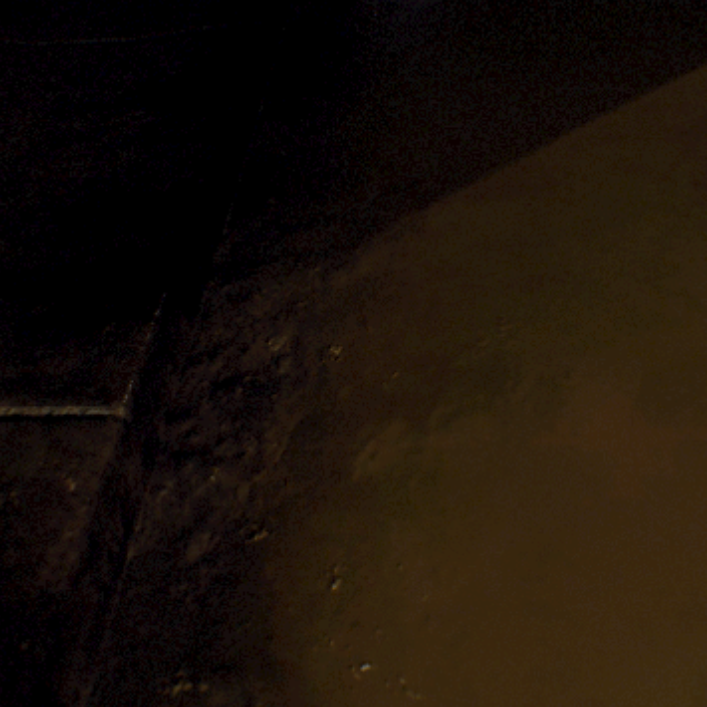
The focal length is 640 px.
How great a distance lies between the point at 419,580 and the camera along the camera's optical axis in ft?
2.74

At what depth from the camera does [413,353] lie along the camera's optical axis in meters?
1.05

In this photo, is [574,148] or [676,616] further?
[574,148]

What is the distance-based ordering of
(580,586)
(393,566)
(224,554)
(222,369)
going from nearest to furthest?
(580,586) < (393,566) < (224,554) < (222,369)

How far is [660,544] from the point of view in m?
0.80

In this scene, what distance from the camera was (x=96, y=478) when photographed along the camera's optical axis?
887 mm

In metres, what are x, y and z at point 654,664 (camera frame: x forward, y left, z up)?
(0.73, -0.32, -0.33)

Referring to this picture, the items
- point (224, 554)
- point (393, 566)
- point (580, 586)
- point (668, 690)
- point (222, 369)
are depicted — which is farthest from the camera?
point (222, 369)

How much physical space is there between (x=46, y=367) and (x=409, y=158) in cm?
84

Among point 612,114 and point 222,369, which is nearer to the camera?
point 222,369

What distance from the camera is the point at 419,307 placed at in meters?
1.11

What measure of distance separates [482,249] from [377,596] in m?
0.62

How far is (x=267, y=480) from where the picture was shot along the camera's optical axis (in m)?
0.97

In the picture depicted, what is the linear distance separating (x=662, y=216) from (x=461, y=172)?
15.2 inches

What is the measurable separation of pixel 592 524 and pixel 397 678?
0.30 metres

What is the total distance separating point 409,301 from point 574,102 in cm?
63

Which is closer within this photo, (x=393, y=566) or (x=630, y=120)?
(x=393, y=566)

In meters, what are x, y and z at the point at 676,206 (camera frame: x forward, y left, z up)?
(1.12, -0.55, 0.26)

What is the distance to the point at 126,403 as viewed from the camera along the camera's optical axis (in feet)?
3.16

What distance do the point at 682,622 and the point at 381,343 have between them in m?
0.55

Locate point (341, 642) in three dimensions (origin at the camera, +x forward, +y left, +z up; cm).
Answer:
(81, 2, -35)

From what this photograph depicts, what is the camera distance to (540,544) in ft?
2.73

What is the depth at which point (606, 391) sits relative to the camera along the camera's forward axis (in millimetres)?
939
